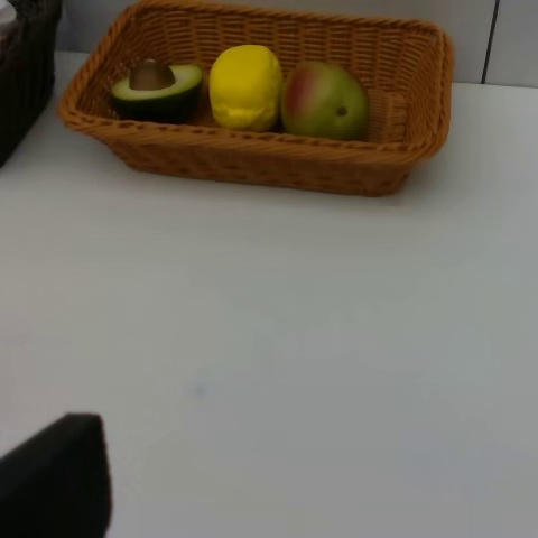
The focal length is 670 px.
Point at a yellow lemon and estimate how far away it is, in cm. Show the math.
Location: (244, 79)
Edge pixels: (210, 88), (280, 88)
Apparent span = 280 − 210 = 70 px
Physical span ≈ 5.6 cm
Distance from the camera = focal length × physical span / apparent span = 670 × 5.6 / 70 = 53.6 cm
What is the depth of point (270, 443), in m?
0.410
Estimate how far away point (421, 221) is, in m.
0.541
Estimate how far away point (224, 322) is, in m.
0.471
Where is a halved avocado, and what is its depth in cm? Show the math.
Location: (173, 103)
Edge pixels: (111, 90), (199, 95)
Apparent span = √((199 − 111)² + (95 − 90)²) = 88 px
Physical span ≈ 7.0 cm
Distance from the camera = focal length × physical span / apparent span = 670 × 7.0 / 88 = 53.3 cm
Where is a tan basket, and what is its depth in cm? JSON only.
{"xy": [401, 58], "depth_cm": 62.2}
